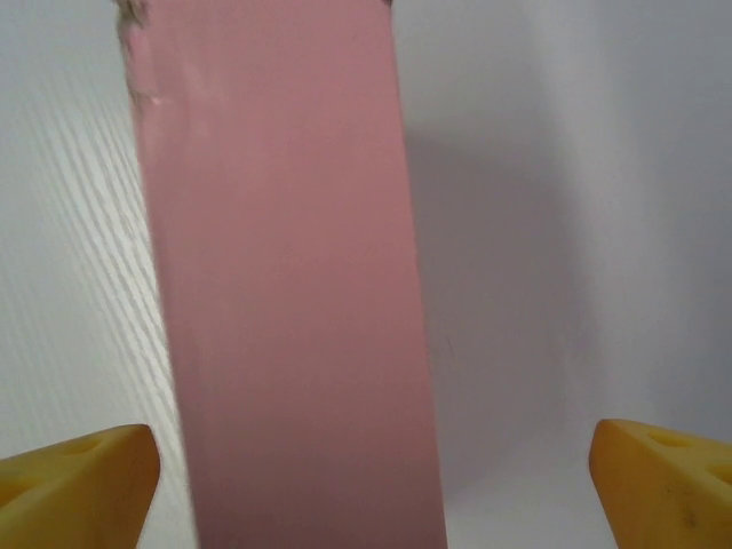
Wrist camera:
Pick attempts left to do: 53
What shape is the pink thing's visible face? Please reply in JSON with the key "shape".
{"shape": "rectangle"}
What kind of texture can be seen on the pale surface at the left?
It has fine streaky lines, a bit like wood grain.
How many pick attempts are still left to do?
There are 53 pick attempts left to do.
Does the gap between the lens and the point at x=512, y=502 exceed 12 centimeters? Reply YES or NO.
YES
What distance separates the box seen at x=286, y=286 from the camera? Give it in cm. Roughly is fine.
6
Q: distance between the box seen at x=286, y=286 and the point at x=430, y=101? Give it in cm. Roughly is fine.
12
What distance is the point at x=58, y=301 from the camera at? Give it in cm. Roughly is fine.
16
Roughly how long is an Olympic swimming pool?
50 metres
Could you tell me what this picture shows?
A close-up from above of a long pink box-like object on a pale surface, with a yellow gripper finger at each lower side.
